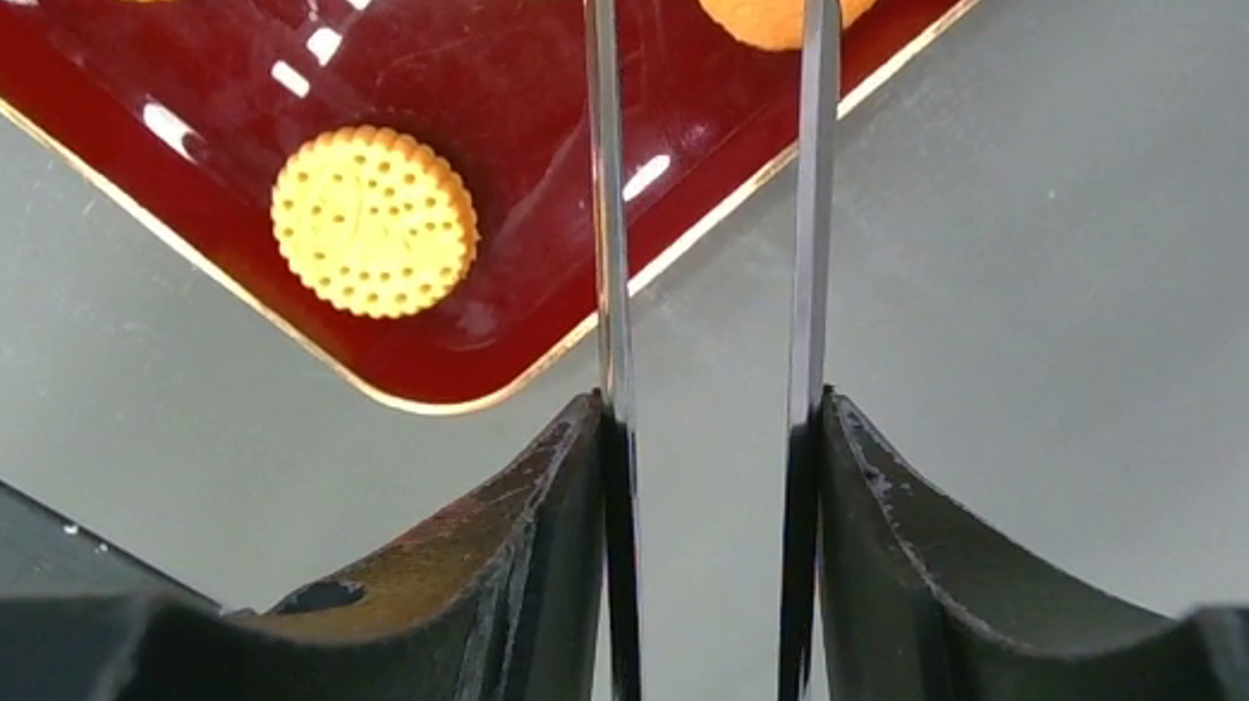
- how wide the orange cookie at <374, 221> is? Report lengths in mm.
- About 47 millimeters
